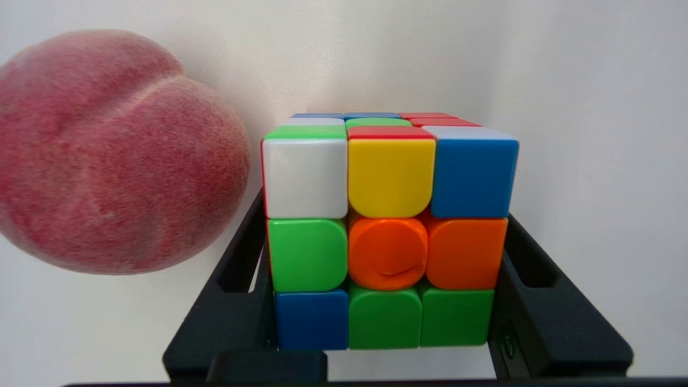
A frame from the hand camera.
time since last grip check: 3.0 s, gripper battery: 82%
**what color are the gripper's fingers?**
black

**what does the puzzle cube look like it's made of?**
shiny plastic

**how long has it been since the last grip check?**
3.0 s

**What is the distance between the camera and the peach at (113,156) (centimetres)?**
8.1 centimetres

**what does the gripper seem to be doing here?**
it seems to be grasping a puzzle cube next to a peach.

